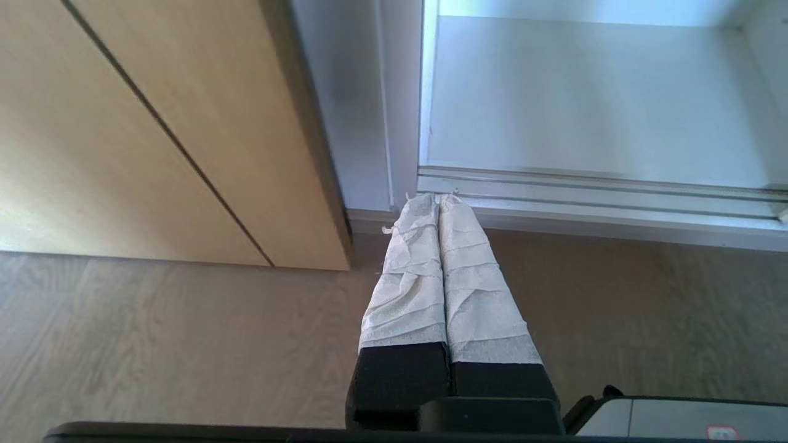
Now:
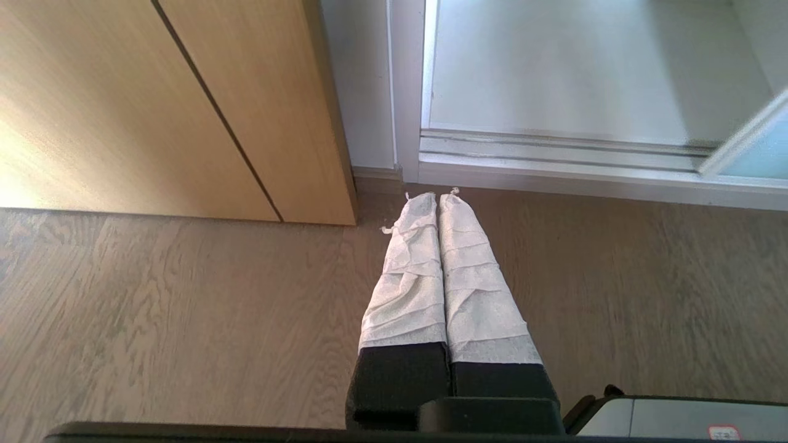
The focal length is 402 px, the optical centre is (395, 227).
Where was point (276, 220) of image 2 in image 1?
[266, 265]
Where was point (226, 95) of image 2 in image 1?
[205, 157]
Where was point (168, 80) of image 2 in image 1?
[141, 143]
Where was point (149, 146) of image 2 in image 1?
[126, 201]
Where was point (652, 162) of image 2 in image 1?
[662, 204]
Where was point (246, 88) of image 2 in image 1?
[226, 151]
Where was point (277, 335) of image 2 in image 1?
[267, 392]
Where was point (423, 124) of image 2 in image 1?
[421, 161]
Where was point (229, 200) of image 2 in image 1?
[216, 248]
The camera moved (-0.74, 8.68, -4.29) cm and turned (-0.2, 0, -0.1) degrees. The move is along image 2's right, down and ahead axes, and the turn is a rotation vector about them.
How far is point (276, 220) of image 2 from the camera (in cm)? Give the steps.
Match in image 1: (266, 265)
Lens distortion: small
Corrected for the turn = (266, 265) rotated by (0.2, 0, 0.1) degrees = (266, 263)
Shift in y = 263 - 220 = 43 px
Pixels from centre = 263 - 227 = 36 px
Depth = (focal length * move down - pixels from centre * move ahead) / shift = (402 * 8.68 - 36 * (-4.29)) / 43 = (3489.36 - (-154.44)) / 43 = 3643.8 / 43 = 84.7 cm
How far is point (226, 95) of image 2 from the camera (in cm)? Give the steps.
Match in image 1: (205, 157)
Lens distortion: small
Corrected for the turn = (205, 157) rotated by (0.2, 0, 0.1) degrees = (205, 155)
Shift in y = 155 - 95 = 60 px
Pixels from centre = 155 - 227 = -72 px
Depth = (focal length * move down - pixels from centre * move ahead) / shift = (402 * 8.68 - (-72) * (-4.29)) / 60 = (3489.36 - 308.88) / 60 = 3180.48 / 60 = 53.0 cm
